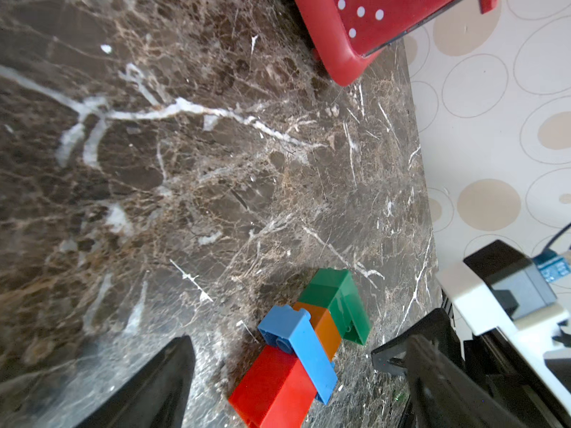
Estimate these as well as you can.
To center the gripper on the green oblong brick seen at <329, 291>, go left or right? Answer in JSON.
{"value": "right"}
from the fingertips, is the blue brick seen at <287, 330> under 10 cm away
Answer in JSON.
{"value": true}
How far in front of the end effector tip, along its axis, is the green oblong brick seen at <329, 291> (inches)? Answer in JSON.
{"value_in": 3.2}
